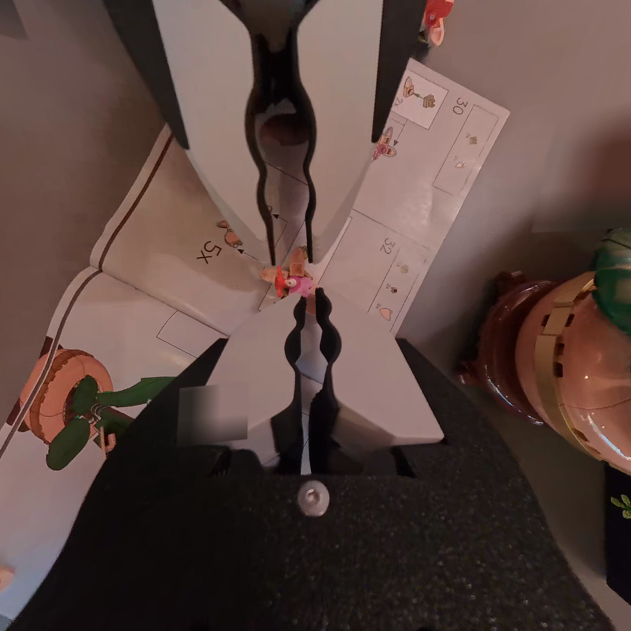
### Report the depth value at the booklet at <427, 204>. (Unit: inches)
Close to 6.3 inches.

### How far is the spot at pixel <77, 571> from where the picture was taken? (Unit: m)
It's about 0.044 metres away.

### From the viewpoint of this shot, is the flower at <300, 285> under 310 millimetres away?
yep

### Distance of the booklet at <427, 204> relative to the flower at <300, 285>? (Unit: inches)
~3.6 inches

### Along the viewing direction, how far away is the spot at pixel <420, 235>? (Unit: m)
0.161 metres.

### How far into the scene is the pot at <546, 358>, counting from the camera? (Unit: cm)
It's about 10.0 centimetres away.

